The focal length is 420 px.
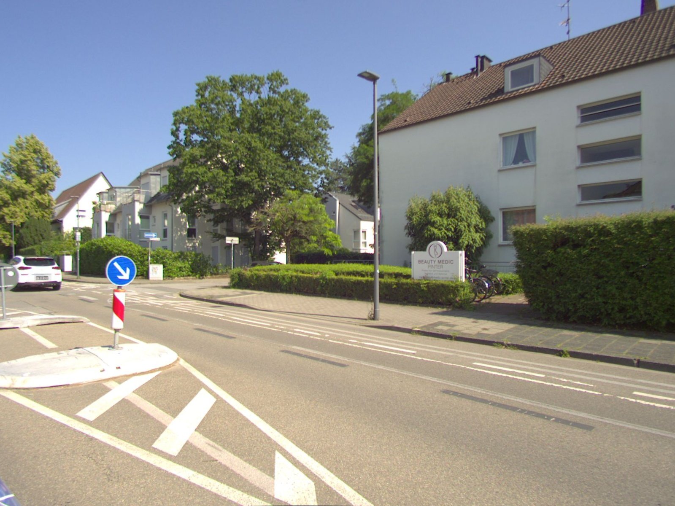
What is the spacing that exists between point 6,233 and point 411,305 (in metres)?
64.6

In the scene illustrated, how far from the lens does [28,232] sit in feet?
181

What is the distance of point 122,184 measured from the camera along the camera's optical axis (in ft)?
145

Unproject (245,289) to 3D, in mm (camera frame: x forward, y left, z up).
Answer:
(17273, 3835, -1472)

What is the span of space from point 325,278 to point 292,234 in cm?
669

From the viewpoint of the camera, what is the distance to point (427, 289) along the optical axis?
502 inches

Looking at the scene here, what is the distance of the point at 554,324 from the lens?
8.90m

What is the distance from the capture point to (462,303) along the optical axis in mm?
11929

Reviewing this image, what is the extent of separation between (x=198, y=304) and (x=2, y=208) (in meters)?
60.3

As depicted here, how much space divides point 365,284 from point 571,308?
6096 mm

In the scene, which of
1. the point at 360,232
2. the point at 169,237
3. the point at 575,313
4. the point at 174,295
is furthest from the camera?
the point at 360,232

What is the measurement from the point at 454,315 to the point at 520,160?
9.38m

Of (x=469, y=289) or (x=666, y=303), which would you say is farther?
(x=469, y=289)

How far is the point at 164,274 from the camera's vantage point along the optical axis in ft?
90.2

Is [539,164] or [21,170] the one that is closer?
[539,164]

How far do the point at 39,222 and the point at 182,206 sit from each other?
1526 inches

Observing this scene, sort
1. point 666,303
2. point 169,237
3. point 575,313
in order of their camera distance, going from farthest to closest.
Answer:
point 169,237
point 575,313
point 666,303

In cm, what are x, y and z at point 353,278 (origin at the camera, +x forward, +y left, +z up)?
(1460, -53, -86)

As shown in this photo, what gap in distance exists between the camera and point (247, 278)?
19.0 meters

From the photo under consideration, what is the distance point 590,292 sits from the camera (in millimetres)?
9413

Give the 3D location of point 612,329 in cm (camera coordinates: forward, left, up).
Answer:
(857, -528, -144)

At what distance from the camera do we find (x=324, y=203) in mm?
20738

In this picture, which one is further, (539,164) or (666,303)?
(539,164)
